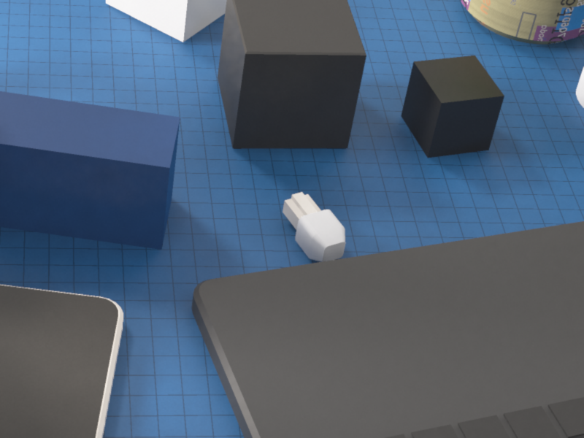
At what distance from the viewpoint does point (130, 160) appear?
0.556 m

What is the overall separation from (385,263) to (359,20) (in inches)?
7.76

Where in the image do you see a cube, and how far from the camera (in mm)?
(290, 73), 616 mm

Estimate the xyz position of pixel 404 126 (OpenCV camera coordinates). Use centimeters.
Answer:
(5.3, -4.4, 67.0)

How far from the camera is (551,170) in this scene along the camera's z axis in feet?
2.165

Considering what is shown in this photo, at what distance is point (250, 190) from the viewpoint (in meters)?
0.620

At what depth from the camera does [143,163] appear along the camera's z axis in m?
0.555

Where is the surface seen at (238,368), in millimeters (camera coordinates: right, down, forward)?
(-20, 55, 525)

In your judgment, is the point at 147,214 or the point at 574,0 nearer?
the point at 147,214

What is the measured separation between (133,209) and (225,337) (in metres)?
0.072

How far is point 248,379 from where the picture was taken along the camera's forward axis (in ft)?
1.711

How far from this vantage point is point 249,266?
0.584 m

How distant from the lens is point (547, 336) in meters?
0.560

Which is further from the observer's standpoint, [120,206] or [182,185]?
[182,185]

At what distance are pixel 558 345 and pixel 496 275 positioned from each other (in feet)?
0.139

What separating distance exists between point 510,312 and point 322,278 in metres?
0.077

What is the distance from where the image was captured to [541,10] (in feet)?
2.356
